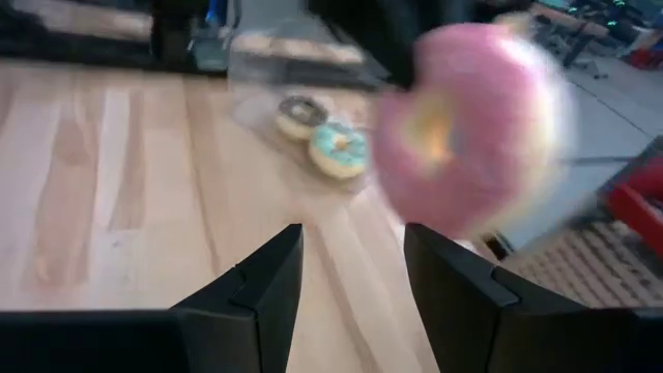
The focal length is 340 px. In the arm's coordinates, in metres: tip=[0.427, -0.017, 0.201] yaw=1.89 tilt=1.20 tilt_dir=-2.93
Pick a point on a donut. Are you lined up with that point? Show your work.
Donut: pixel (471, 136)
Spot straight below the gripper: below the image
Gap right in the image ~ 0.030 m
Gap up in the image ~ 0.026 m
Image right, in the arm's axes = (cos(yaw), sin(yaw)) = (cos(1.89), sin(1.89)) = (-0.314, 0.949)
Image up, in the arm's axes = (-sin(yaw), cos(yaw)) = (-0.949, -0.314)
Move = gap right * image right + gap up * image up = 0.030 * (-0.314, 0.949) + 0.026 * (-0.949, -0.314) = (-0.034, 0.020) m
New position = tip + move = (0.427, -0.017) + (-0.034, 0.020) = (0.393, 0.003) m
Distance to move = sqrt((-0.034)**2 + 0.020**2) = 0.039 m
Lined up (within 0.02 m)? 0.039 >= 0.02, so no
